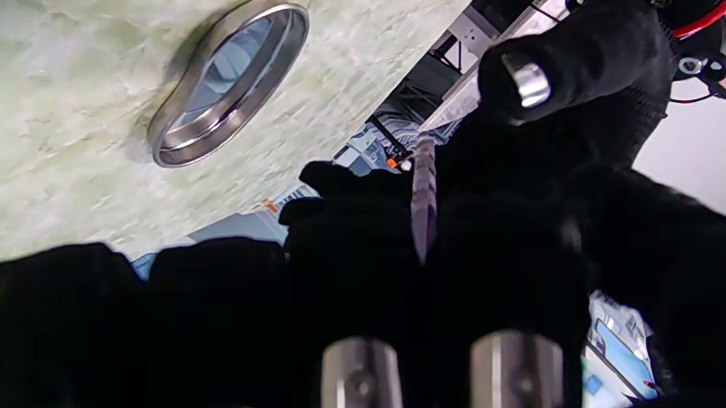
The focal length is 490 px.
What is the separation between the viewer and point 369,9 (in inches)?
21.62

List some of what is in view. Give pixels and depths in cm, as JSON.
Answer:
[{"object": "dish", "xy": [230, 82], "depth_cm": 45.9}]

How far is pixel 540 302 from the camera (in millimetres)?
76

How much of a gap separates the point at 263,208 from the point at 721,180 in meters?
3.16

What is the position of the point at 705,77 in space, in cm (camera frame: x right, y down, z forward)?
(15.6, -5.8, 22.2)

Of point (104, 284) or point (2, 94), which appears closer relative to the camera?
point (104, 284)

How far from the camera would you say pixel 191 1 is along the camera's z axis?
1.045ft

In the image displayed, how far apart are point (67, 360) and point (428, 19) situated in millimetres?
762

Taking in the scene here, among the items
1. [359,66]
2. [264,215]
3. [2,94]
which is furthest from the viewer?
[264,215]

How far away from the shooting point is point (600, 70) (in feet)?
0.46

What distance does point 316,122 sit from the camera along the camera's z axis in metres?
0.76

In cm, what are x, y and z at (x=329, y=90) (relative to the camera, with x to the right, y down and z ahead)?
(-4.8, -16.5, 68.6)

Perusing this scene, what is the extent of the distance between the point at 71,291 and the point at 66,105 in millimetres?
292

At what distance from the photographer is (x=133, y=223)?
55.7 cm

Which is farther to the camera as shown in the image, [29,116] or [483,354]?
[29,116]

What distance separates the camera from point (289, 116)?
65.1 cm

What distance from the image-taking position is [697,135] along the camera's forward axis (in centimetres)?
291.8

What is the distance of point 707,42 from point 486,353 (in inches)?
8.36
